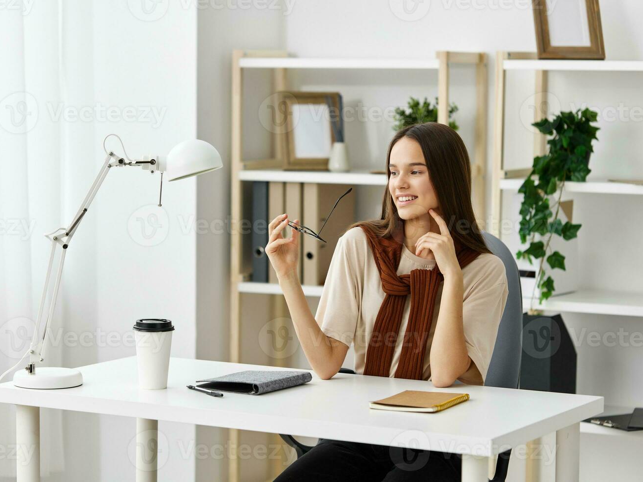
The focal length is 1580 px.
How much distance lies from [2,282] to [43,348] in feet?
4.96

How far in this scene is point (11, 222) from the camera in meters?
4.75

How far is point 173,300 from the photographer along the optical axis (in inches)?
208

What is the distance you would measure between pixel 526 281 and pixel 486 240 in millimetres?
1324

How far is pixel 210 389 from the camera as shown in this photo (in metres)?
3.12

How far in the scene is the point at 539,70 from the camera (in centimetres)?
534

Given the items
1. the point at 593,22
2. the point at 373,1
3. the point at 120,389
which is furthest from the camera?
the point at 373,1

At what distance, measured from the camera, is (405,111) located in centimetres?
558

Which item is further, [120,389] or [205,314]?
[205,314]

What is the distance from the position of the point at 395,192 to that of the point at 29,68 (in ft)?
5.99

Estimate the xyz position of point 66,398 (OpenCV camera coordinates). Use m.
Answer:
(-0.49, 0.30, 3.06)

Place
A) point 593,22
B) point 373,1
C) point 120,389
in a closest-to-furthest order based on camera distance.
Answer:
point 120,389
point 593,22
point 373,1

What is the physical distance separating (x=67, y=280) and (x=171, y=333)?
7.21 feet

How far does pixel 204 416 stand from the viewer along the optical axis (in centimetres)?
286

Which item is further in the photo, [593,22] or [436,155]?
[593,22]

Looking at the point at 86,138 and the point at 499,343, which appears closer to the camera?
the point at 499,343

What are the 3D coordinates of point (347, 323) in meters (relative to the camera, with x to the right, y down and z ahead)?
(0.06, 0.19, 3.55)

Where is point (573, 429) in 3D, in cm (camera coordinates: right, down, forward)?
(50, 37, 313)

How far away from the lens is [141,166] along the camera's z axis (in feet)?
10.6

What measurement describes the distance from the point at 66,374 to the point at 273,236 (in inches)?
20.6

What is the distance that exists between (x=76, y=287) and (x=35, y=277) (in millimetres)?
298

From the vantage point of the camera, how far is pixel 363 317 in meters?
3.60

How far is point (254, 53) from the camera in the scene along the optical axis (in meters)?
5.54
